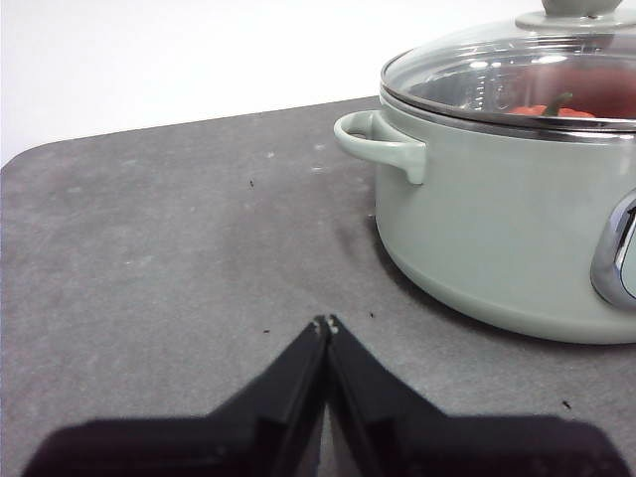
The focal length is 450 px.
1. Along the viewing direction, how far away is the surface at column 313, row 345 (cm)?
10.8 centimeters.
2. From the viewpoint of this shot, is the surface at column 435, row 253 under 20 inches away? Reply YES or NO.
YES.
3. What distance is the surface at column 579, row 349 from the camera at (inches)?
10.6 inches.
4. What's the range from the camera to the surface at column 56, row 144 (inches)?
28.0 inches.
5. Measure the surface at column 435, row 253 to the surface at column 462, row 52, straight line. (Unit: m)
0.191 meters.
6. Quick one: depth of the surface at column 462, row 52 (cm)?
36.6 centimeters.
